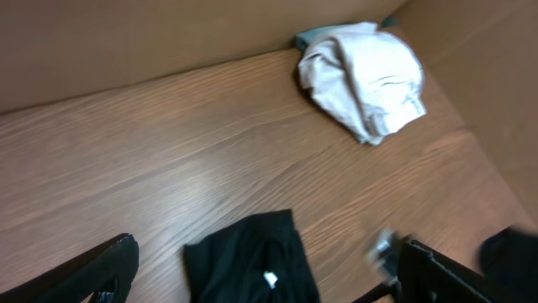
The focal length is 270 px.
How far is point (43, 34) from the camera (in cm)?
31.3
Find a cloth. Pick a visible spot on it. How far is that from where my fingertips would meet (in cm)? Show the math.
Where the fingertips would meet: at (267, 249), depth ≈ 9.5 cm
Cloth: at (247, 264), depth ≈ 43.1 cm
Forward = object depth - fingertip depth = 43.1 - 9.5 = 33.6 cm
Right of the fingertips ≈ -3.5 cm
Down from the fingertips ≈ 14.4 cm
Distance = √(forward² + right² + down²) = √(33.6² + (-3.5)² + 14.4²) = 36.7 cm
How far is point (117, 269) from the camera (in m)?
0.083
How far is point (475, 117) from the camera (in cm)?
80.8
